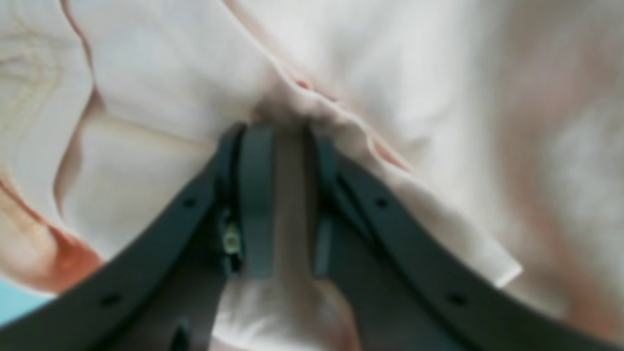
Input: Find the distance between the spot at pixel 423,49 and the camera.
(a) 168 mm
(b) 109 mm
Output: b
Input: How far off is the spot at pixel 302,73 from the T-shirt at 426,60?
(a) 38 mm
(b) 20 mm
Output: a
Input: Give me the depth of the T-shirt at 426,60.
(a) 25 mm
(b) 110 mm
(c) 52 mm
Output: b
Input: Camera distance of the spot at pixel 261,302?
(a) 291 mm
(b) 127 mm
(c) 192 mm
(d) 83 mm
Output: b
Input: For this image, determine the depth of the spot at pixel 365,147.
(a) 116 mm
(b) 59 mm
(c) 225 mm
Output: a
